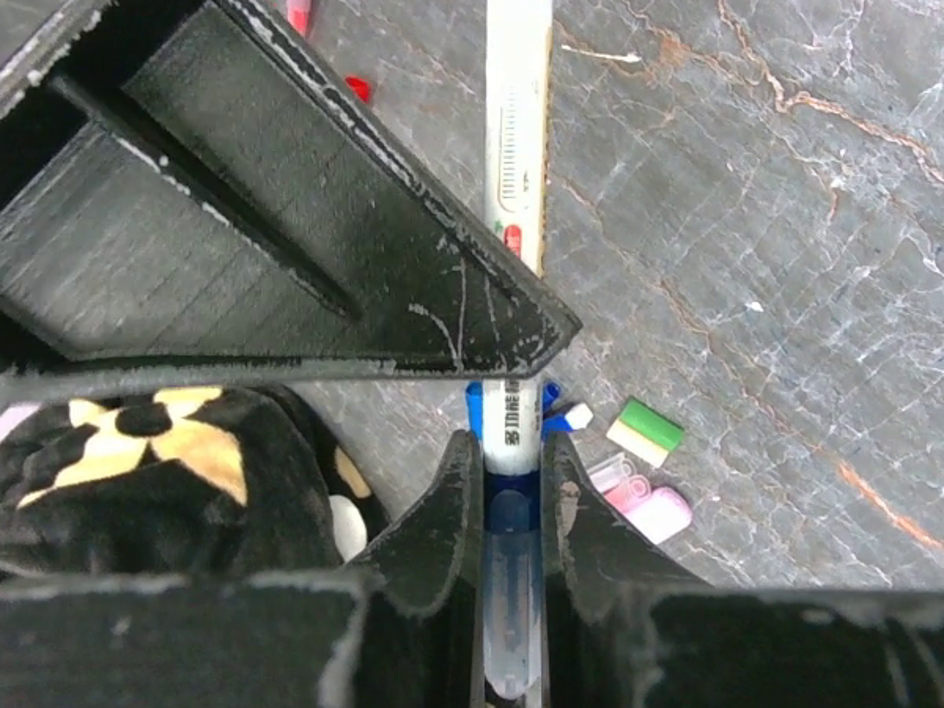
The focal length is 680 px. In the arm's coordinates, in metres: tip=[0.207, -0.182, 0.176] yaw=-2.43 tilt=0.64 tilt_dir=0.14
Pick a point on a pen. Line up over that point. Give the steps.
Pen: pixel (516, 134)
Spot straight below the gripper: (740, 217)
Offset right in the picture ≈ 0.004 m
Offset up in the picture ≈ 0.068 m
Picture right, in the arm's axes = (cos(yaw), sin(yaw)) = (cos(-2.43), sin(-2.43)) = (-0.757, -0.653)
Picture up, in the arm's axes = (-sin(yaw), cos(yaw)) = (0.653, -0.757)
Move = offset right × picture right + offset up × picture up = 0.004 × (-0.757, -0.653) + 0.068 × (0.653, -0.757) = (0.041, -0.054) m
Goal = tip + move = (0.207, -0.182) + (0.041, -0.054) = (0.248, -0.236) m
Distance to move = √(0.041² + (-0.054)²) = 0.068 m
Lined up already (within 0.02 m)? 0.068 ≥ 0.02, so no
